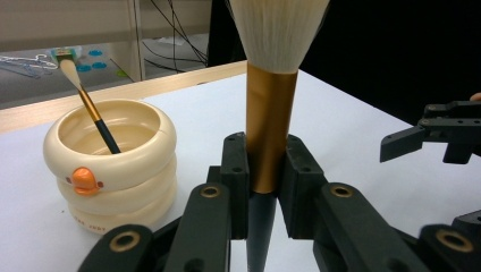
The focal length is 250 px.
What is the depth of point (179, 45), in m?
1.71
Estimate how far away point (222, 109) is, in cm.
48.6
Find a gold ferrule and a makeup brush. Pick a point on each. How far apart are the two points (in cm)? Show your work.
Gold ferrule: at (271, 87), depth ≈ 7.6 cm
Makeup brush: at (272, 33), depth ≈ 6.7 cm
Offset in the image plane ≈ 1.3 cm
Depth offset = 7.6 − 6.7 = 0.9 cm
Straight-line distance = √(offset in the image plane² + depth offset²) = √(1.3² + 0.9²) = 1.6 cm
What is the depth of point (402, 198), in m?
0.26
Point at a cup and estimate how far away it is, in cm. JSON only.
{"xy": [134, 178], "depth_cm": 23.4}
